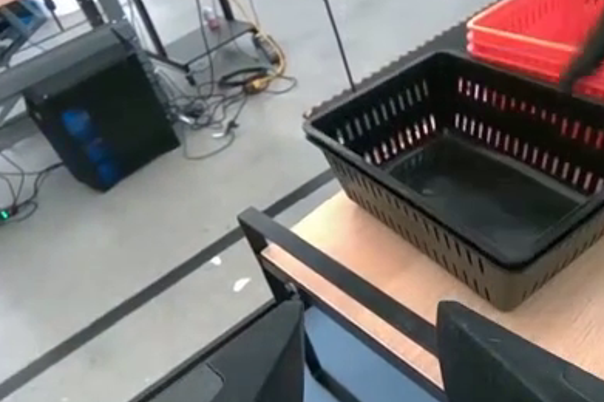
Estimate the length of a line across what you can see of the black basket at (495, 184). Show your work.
Physical size ≈ 11.2 cm
Opposite edges: (409, 243), (531, 79)
Size in the image = √((531 − 409)² + (243 − 79)²) = 204 px
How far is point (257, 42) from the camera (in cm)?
312.6
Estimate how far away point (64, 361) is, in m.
1.69
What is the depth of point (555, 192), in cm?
28.9
